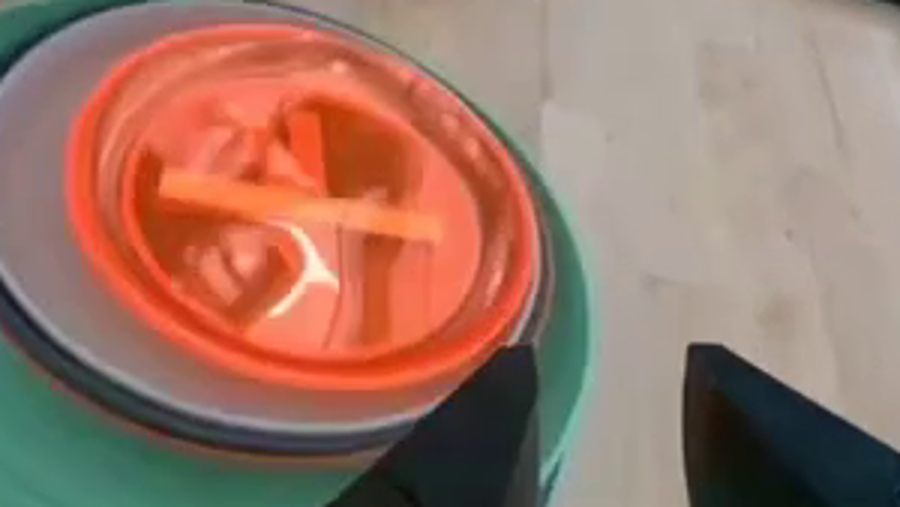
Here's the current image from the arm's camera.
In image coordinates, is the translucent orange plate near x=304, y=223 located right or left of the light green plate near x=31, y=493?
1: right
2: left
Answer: 1: right
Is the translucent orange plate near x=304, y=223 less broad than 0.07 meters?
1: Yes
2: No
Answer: 2: No
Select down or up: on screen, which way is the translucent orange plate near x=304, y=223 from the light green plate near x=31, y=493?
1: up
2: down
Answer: 1: up
